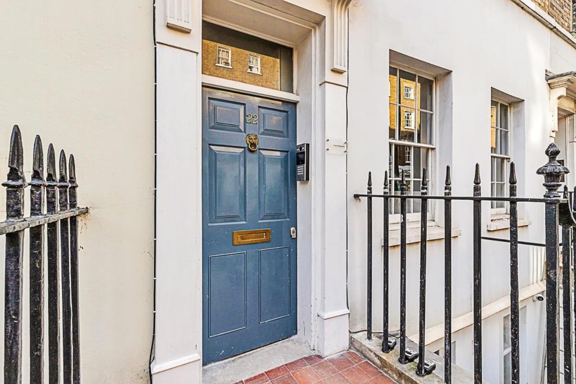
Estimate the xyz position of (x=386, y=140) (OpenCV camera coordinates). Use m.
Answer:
(0.94, -0.49, 2.71)

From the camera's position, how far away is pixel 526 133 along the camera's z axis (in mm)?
4320

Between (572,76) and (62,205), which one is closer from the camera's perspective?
(62,205)

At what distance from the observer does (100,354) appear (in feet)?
5.38

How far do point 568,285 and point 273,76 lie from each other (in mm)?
2467

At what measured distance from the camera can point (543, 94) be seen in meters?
4.60

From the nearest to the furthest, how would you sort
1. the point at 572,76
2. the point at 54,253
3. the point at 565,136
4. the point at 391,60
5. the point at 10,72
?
the point at 54,253 → the point at 10,72 → the point at 391,60 → the point at 572,76 → the point at 565,136

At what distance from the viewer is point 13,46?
1.45 metres

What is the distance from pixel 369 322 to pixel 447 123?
2.35 meters

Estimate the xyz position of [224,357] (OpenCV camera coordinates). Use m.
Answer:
(-0.50, 1.29, 2.21)

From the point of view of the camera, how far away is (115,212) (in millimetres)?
1677

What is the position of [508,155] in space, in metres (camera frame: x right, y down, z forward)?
(3.37, -0.56, 4.34)

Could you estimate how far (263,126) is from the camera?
7.87 ft

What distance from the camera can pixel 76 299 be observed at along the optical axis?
1.17 meters

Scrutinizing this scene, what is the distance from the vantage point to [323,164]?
2.33m

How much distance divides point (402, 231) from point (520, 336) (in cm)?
389

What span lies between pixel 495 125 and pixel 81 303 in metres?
5.23

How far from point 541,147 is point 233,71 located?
5169 mm

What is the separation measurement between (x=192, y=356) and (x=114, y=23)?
2.09 meters

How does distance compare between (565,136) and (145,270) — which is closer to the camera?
(145,270)

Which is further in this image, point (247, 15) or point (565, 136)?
point (565, 136)

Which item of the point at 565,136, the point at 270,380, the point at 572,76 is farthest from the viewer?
the point at 565,136

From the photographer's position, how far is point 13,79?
57.0 inches
